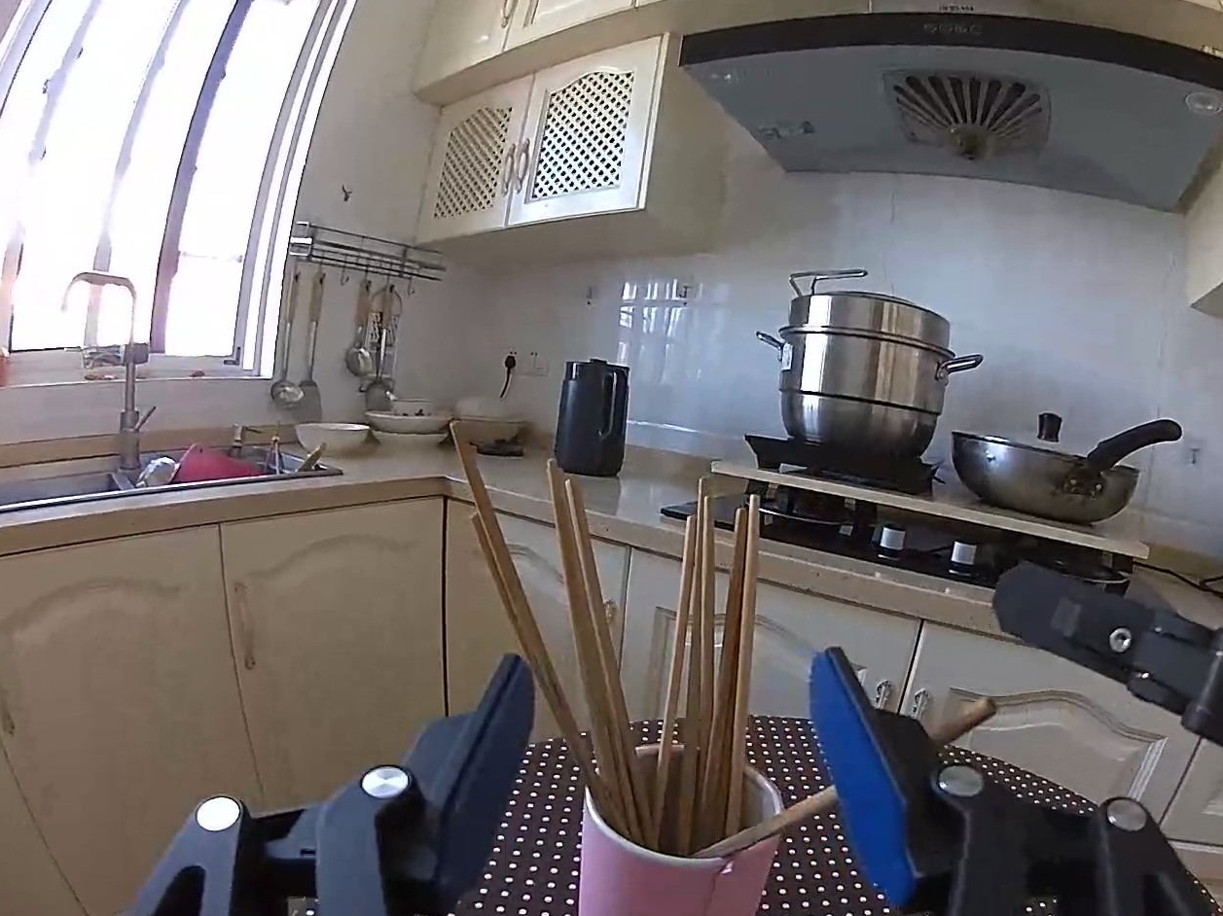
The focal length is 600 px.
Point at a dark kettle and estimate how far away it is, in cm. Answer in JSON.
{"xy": [592, 417], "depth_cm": 117.3}
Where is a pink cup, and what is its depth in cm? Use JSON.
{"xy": [674, 893], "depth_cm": 18.8}
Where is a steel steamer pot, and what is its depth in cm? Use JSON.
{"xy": [865, 379], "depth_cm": 84.7}
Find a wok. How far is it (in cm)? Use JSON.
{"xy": [1042, 474], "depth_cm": 68.8}
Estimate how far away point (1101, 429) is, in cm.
94.7
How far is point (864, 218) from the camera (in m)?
1.147
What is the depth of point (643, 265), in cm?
144.4
